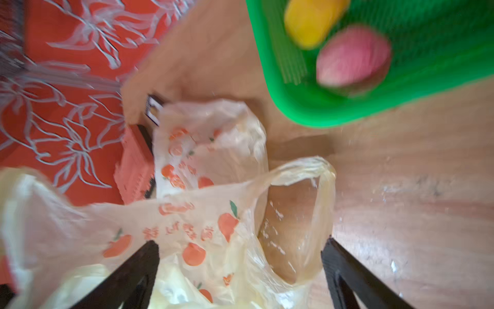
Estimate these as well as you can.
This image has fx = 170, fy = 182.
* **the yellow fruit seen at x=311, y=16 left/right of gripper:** Right
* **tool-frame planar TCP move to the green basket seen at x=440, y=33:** Right: 21 cm and up: 11 cm
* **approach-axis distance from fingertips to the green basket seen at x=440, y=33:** 16 cm
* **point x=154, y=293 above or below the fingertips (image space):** Below
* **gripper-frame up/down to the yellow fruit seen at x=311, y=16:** Up: 13 cm
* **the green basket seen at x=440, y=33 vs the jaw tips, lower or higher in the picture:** Higher
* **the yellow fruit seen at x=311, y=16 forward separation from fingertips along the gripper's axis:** 18 cm
